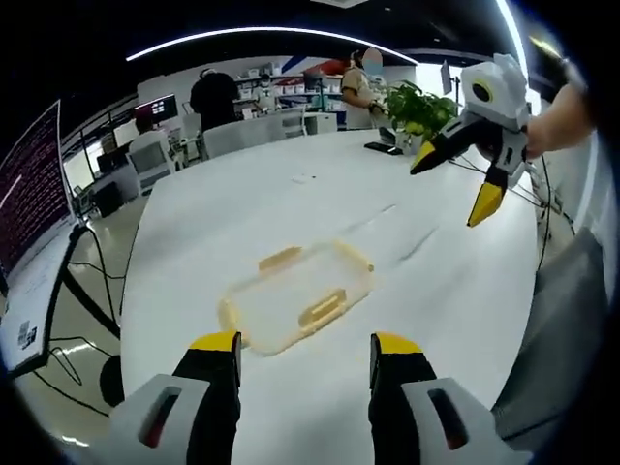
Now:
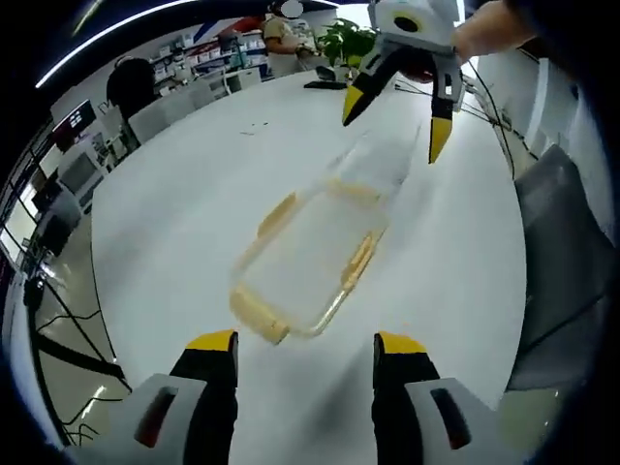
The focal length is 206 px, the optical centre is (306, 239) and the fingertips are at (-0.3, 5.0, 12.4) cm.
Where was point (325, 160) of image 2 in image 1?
[343, 225]
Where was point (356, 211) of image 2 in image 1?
[347, 274]
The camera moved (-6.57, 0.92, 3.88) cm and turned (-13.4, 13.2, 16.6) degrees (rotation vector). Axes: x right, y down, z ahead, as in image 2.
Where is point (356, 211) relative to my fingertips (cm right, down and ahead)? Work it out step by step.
Match in image 1: (347, 274)
Lens distortion: small
Corrected for the turn = (347, 274) rotated by (13.4, -13.2, -16.6) degrees = (300, 220)
Parallax in x = 300 - 356 = -56 px
Pixels from centre = 300 - 306 = -6 px
Depth = (focal length * move right - pixels from centre * move ahead) / parallax = (206 * (-6.57) - (-6) * 3.88) / (-56) = (-1353.42 - (-23.28)) / (-56) = -1330.14 / (-56) = 23.8 cm
Right of the camera ≈ 6.0 cm
Down from the camera ≈ -3.3 cm
From the fingertips = (right, down, depth) - fingertips = (6.0, -3.3, 23.8) - (-0.3, 5.0, 12.4) = (6.3, -8.3, 11.4) cm
Between the fingers? no
